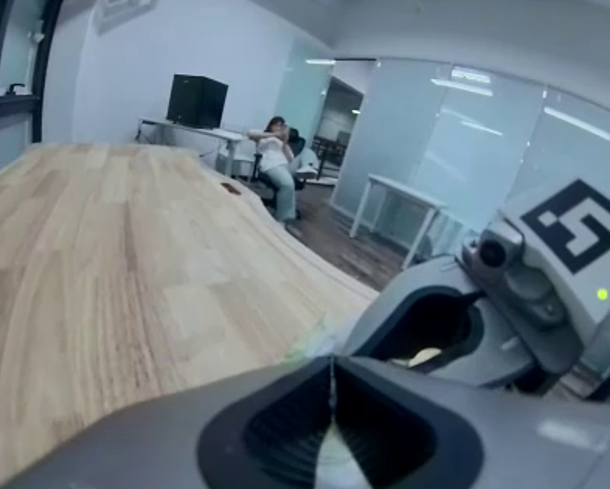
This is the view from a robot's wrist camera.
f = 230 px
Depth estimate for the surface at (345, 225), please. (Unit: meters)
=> 3.20
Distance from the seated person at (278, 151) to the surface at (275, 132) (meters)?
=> 0.23
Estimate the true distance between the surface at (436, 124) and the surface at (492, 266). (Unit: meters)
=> 3.19
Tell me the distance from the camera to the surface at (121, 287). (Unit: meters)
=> 0.25
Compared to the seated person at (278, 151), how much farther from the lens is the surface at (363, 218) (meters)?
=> 0.86
